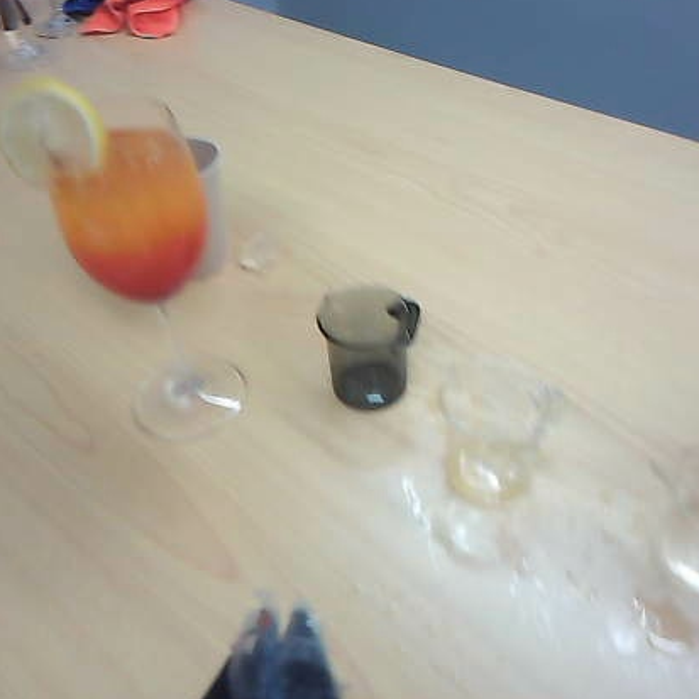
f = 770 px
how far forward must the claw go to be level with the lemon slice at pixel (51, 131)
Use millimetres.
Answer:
Looking down the gripper's axis, the fingertips are behind the lemon slice at pixel (51, 131) by 309 millimetres.
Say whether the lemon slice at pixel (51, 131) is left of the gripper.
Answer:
Yes
